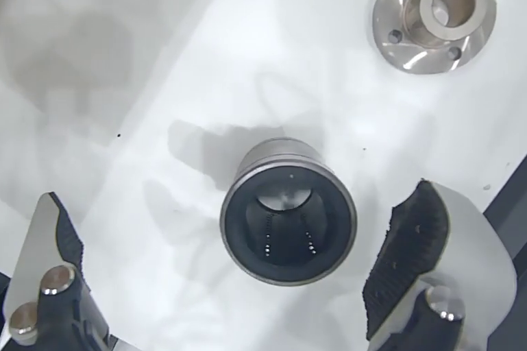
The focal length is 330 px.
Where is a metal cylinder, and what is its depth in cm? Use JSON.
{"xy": [428, 1], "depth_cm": 13.4}
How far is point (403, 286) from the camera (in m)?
0.080
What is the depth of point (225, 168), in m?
0.197
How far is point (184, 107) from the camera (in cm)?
19.3
